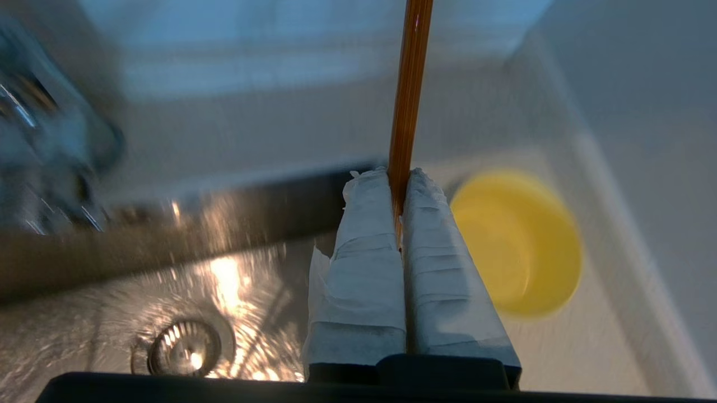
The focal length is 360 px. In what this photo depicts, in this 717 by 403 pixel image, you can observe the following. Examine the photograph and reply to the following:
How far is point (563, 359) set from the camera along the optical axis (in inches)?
12.33

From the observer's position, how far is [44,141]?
199 mm

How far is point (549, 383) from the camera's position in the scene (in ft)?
1.00

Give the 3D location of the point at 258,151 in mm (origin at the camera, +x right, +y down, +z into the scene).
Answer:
(-88, -44, 312)

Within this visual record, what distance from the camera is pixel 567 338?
0.32 metres

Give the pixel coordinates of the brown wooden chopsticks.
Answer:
(409, 83)

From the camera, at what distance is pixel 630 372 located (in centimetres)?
31.8

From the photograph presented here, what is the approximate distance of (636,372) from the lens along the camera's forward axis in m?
0.32

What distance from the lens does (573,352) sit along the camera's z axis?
317mm

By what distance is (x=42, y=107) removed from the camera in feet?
0.63
